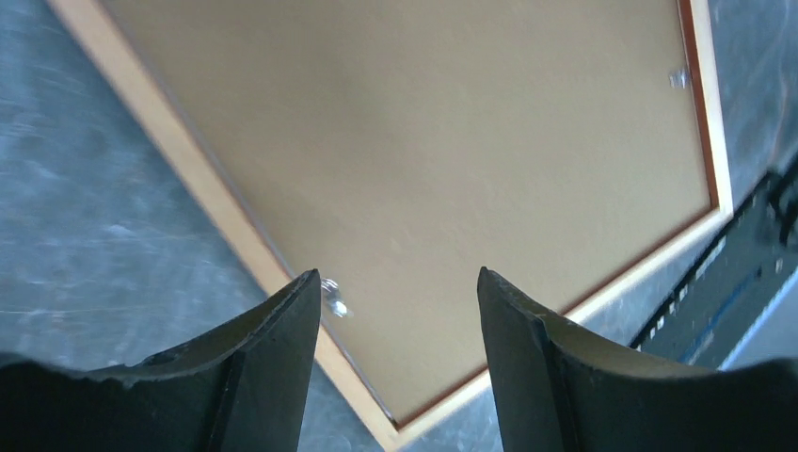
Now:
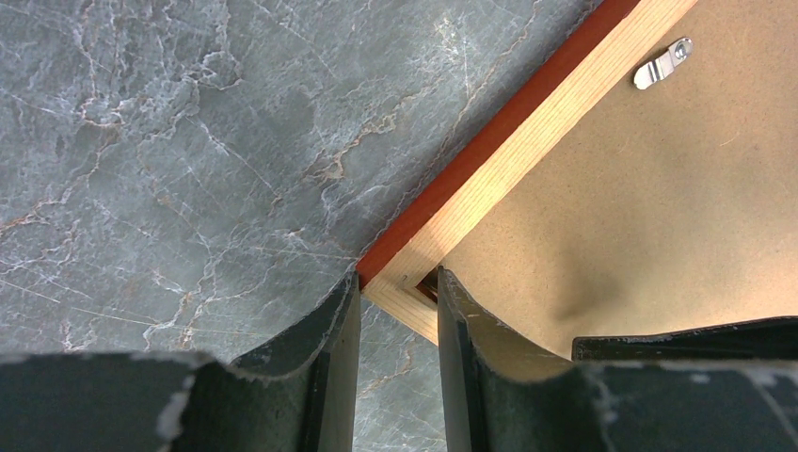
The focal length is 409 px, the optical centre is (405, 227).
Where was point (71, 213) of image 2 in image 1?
out of view
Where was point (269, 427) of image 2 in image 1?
on the gripper
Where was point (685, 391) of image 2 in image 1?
on the gripper
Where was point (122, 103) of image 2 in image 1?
out of view
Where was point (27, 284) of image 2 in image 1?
out of view
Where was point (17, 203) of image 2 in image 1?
out of view
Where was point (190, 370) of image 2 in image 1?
on the gripper
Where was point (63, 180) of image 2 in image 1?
out of view
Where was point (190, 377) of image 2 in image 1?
on the gripper
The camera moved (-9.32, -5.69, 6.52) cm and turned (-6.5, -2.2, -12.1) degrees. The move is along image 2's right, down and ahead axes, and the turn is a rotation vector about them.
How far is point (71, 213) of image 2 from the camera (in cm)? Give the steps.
Same point in image 1: out of view, so can't triangulate
Depth by eye ≈ 12.5 cm
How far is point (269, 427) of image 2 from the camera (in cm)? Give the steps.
Same point in image 1: it moves with the camera, so can't triangulate
Depth by eye ≈ 4.7 cm
